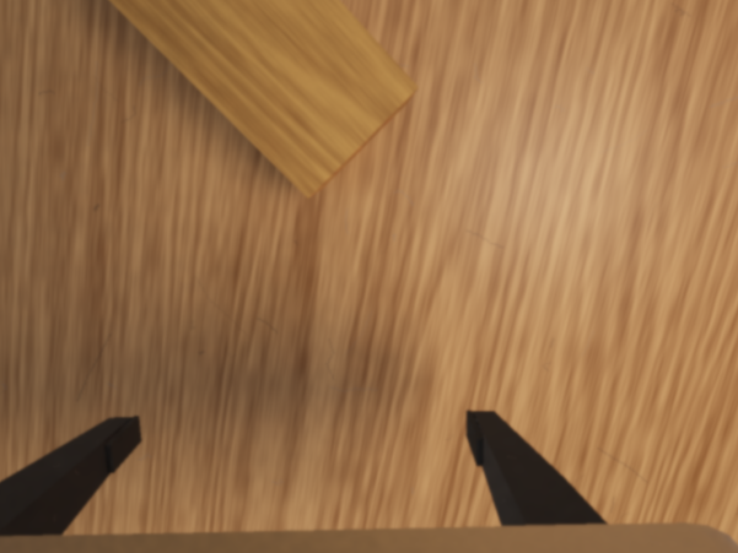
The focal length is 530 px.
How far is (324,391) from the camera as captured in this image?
21.0cm

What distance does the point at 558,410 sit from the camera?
0.696ft

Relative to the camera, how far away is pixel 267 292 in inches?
7.93

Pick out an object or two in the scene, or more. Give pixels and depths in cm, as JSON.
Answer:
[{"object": "block", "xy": [257, 44], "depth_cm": 14.1}]

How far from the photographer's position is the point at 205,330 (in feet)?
0.672

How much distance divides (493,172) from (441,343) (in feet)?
0.224

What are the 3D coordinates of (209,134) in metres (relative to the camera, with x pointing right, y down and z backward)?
(-0.056, -0.051, -0.189)

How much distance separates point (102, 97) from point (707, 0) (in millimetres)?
212

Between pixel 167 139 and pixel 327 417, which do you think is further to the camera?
pixel 327 417

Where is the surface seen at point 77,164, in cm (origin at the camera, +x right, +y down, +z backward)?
(-10.3, -4.0, -19.1)

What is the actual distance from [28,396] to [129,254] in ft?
0.235

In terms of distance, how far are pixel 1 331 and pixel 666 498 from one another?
10.84 inches

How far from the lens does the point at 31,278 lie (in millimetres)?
200

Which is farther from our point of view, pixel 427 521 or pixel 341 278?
pixel 427 521

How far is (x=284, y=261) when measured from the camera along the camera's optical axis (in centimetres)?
19.9

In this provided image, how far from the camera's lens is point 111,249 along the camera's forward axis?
19.8cm

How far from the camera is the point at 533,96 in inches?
7.31
